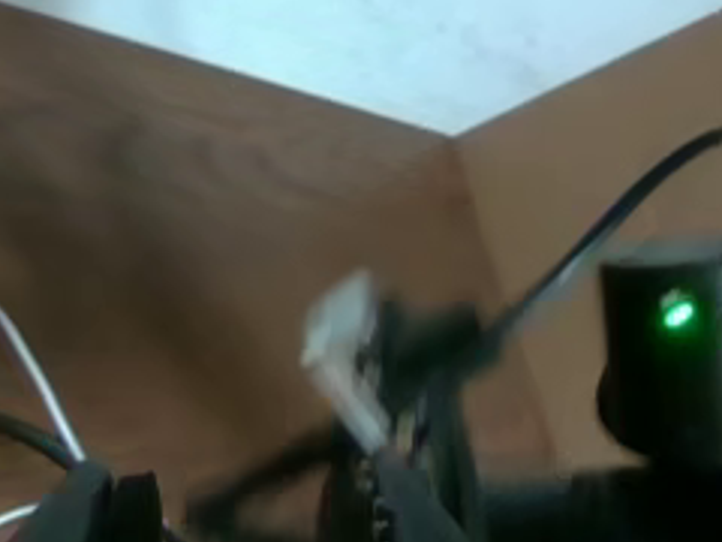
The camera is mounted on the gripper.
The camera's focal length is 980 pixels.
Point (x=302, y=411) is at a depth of 27.2 inches.
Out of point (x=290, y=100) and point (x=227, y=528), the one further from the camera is point (x=290, y=100).
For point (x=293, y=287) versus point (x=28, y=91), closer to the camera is point (x=28, y=91).
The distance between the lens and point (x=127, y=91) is 25.2 inches.
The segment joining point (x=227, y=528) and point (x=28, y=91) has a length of 11.8 inches.
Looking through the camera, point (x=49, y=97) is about 22.5 inches away.
